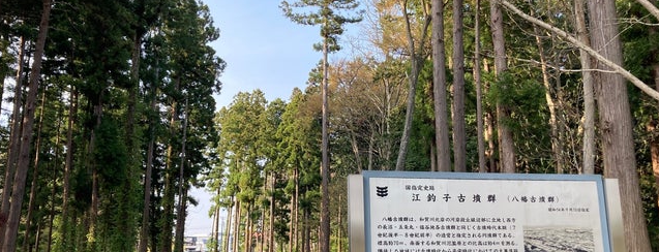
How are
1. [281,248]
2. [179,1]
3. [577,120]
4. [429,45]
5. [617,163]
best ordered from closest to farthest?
[617,163], [577,120], [429,45], [179,1], [281,248]

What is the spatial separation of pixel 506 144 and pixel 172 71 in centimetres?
1785

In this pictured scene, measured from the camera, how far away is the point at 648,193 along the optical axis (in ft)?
44.9

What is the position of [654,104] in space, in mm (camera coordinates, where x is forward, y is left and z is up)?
(11273, -7417, 484)

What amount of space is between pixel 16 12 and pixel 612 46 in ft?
50.3

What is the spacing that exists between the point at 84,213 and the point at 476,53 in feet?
53.2

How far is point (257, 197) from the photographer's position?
36.9 meters

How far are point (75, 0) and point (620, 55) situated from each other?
13.7m

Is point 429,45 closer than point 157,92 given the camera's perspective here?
Yes

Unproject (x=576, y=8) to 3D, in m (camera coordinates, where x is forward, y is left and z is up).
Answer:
(6.95, -3.48, 1.65)

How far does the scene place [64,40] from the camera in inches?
623

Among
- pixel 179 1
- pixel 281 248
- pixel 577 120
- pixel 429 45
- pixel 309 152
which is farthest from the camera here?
pixel 281 248

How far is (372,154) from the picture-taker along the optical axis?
81.5ft

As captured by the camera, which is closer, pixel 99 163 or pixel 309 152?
pixel 99 163

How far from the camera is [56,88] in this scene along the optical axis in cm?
2065

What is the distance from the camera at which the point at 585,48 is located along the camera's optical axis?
3.79 m

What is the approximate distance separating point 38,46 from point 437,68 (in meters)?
10.3

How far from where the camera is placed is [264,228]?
40605 millimetres

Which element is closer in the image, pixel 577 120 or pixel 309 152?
pixel 577 120

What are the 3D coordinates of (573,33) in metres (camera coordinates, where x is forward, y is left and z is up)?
(7.83, -3.87, 1.47)

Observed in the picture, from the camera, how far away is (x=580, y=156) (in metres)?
9.85

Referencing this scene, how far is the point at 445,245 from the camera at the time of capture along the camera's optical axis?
12.6ft

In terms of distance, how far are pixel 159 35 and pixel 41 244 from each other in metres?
21.4
